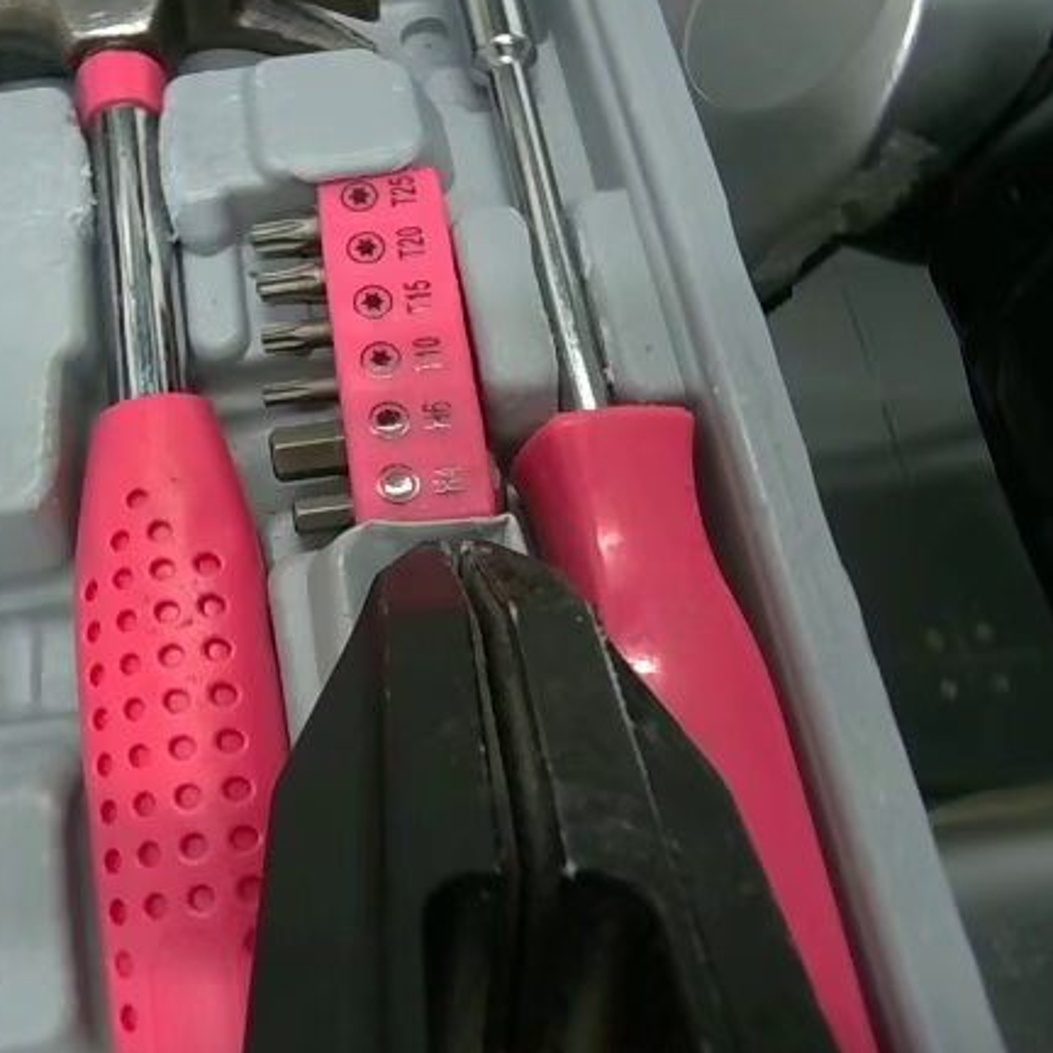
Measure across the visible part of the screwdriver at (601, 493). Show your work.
Real size ≈ 1.8 cm
Opposite edges: (529, 515), (692, 466)
Size in the image = √((692 − 529)² + (515 − 466)²) = 170 px
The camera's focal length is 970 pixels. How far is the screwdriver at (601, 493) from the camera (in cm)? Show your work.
Distance = focal length × real size ÷ size in the image = 970 × 1.8 ÷ 170 = 10.3 cm
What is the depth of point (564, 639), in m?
0.074
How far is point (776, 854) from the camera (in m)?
0.088
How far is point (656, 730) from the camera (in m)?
0.067
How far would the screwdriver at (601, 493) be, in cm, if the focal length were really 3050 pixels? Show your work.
Distance = focal length × real size ÷ size in the image = 3050 × 1.8 ÷ 170 = 32.3 cm
